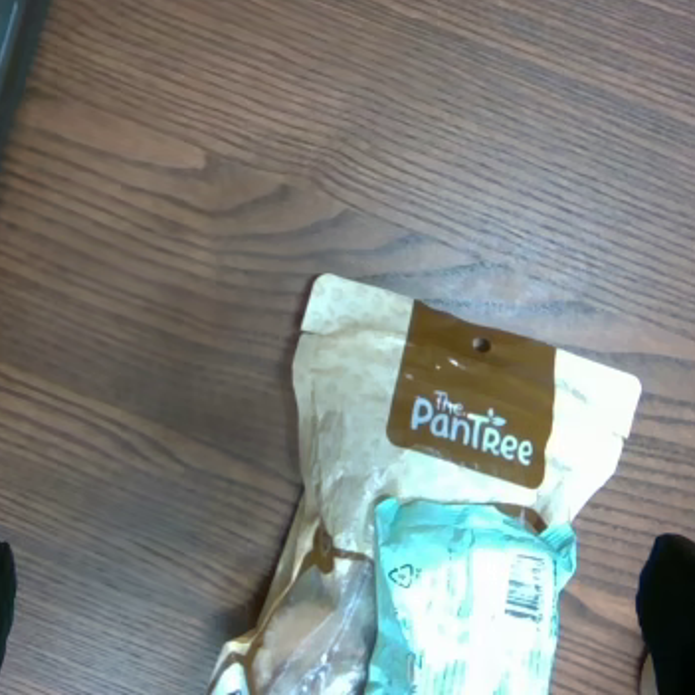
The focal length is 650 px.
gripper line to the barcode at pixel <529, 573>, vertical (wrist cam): Down 11.0 centimeters.
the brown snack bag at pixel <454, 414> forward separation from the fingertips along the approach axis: 14.8 centimeters.
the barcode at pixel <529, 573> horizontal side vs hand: Right.
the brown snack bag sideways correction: Right 5.7 centimeters.
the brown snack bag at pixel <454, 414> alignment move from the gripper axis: Right 5.7 centimeters and down 6.8 centimeters.
